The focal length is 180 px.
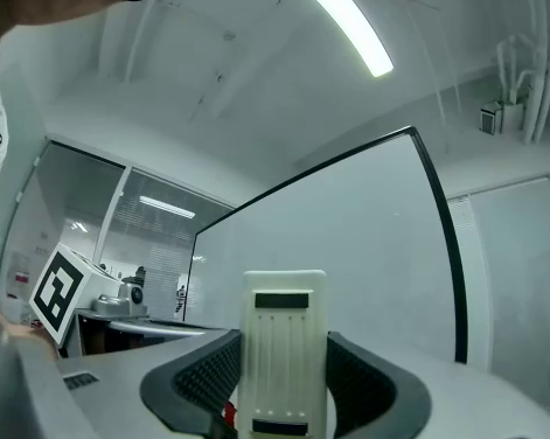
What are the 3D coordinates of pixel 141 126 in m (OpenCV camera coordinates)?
(-1.479, -1.078, 1.667)

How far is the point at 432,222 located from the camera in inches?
10.21

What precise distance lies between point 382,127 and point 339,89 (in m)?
0.808

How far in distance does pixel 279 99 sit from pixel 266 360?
273.0 cm

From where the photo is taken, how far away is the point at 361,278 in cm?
32.2

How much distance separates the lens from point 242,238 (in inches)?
27.25

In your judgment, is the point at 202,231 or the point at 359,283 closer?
the point at 359,283

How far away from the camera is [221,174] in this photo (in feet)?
7.296

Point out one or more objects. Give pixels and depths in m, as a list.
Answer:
- whiteboard (357, 231): 0.367 m
- white eraser (285, 354): 0.080 m

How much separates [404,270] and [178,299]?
181.9 cm

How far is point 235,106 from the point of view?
2303mm

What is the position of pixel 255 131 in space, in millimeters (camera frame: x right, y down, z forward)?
(-316, -1377, 2675)

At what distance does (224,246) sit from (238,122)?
2375mm

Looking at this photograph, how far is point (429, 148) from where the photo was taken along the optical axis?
67.48 inches

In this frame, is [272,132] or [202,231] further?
[272,132]

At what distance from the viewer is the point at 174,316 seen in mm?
1382

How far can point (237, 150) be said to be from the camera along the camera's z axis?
2493 mm

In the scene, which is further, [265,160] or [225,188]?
[265,160]
